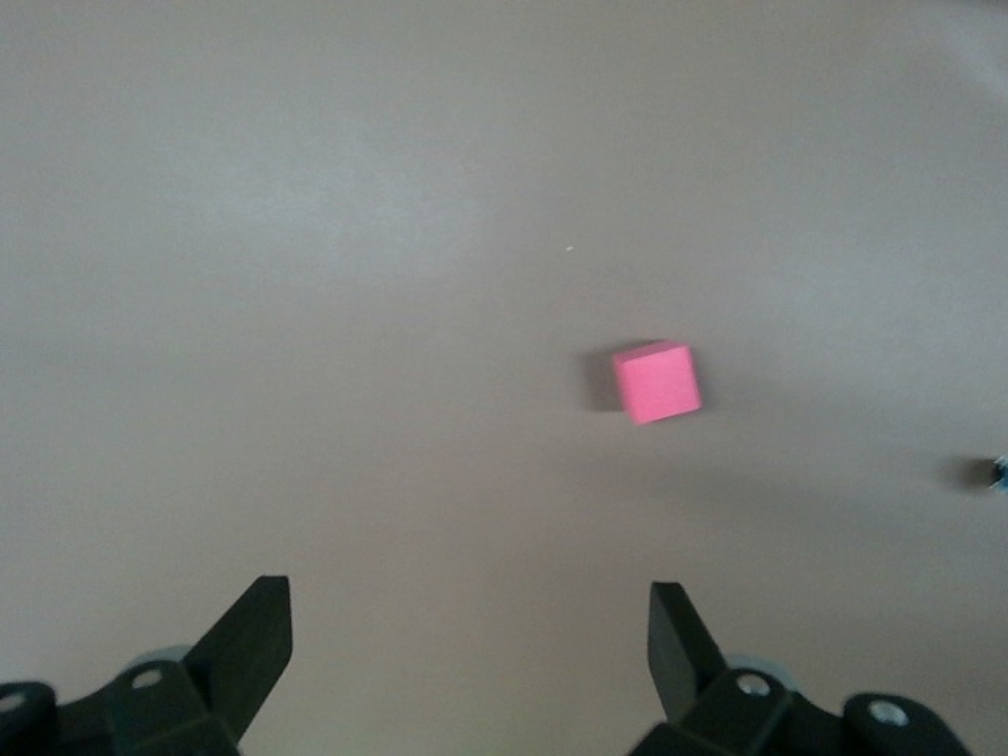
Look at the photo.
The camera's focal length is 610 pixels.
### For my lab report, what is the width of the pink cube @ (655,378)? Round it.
7 centimeters

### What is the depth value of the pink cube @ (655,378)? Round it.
55 centimeters

